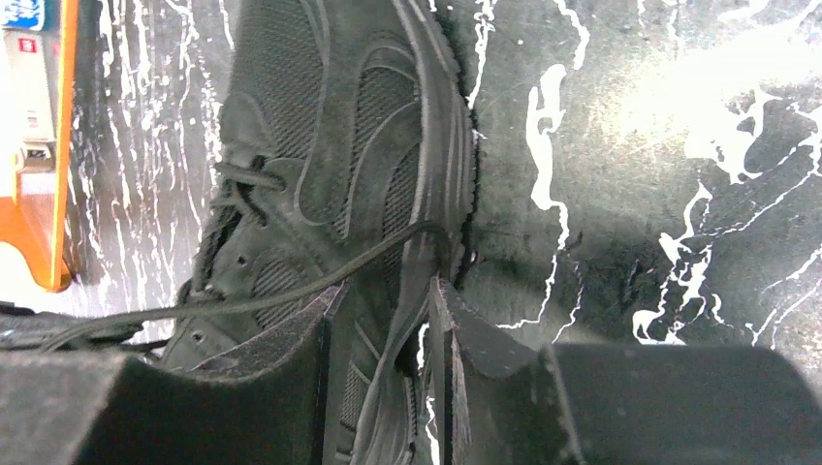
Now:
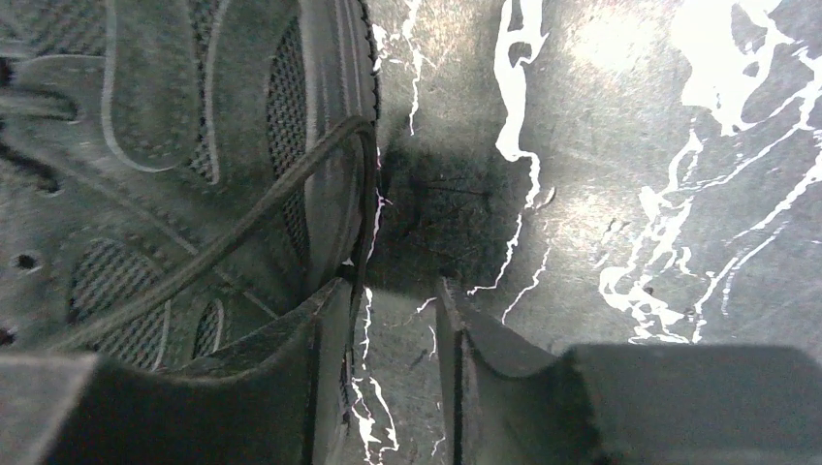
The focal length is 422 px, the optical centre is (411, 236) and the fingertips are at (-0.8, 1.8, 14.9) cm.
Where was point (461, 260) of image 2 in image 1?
[510, 294]
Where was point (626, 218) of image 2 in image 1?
[651, 262]
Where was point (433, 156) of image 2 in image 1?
[486, 206]
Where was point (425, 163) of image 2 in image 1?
[480, 211]
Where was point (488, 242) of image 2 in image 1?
[530, 279]
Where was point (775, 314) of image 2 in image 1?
out of view
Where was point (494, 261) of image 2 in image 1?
[536, 296]
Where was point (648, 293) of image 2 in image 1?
[683, 340]
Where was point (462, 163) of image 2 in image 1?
[507, 211]
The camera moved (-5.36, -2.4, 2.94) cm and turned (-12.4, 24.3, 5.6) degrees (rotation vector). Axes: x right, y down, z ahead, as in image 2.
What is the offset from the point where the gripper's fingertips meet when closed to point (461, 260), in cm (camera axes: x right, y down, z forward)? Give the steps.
Match in image 1: (510, 294)
Lens distortion: small
With the camera's turn undone = (510, 294) rotated by (12.4, -24.3, -5.6) degrees = (328, 200)
Disparity in x = 328 - 461 = -133 px
Pixels from centre = 328 - 411 = -83 px
Depth = (focal length × move right - pixels from centre × move ahead) / disparity = (422 × (-5.36) - (-83) × 2.94) / (-133) = (-2261.92 - (-244.02)) / (-133) = -2017.9 / (-133) = 15.2 cm
Right of the camera = (x - centre x) × depth / focal length = (461 - 411) × 15.2 / 422 = 1.8 cm
Down from the camera = (y - centre y) × depth / focal length = (260 - 236) × 15.2 / 422 = 0.9 cm
From the fingertips = (right, down, depth) - fingertips = (1.8, 0.9, 15.2) - (-0.8, 1.8, 14.9) = (2.6, -0.9, 0.3) cm
Between the fingers? maybe
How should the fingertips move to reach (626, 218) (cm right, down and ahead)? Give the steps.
Match in image 1: (651, 262)
Lens distortion: small
With the camera's turn undone = (651, 262) rotated by (12.4, -24.3, -5.6) degrees = (449, 159)
Disparity in x = 449 - 626 = -177 px
Pixels from centre = 449 - 411 = 38 px
Depth = (focal length × move right - pixels from centre × move ahead) / disparity = (422 × (-5.36) - 38 × 2.94) / (-177) = (-2261.92 - 111.72) / (-177) = -2373.64 / (-177) = 13.4 cm
Right of the camera = (x - centre x) × depth / focal length = (626 - 411) × 13.4 / 422 = 6.8 cm
Down from the camera = (y - centre y) × depth / focal length = (218 - 236) × 13.4 / 422 = -0.6 cm
From the fingertips = (right, down, depth) - fingertips = (6.8, -0.6, 13.4) - (-0.8, 1.8, 14.9) = (7.6, -2.4, -1.5) cm
Between the fingers? no
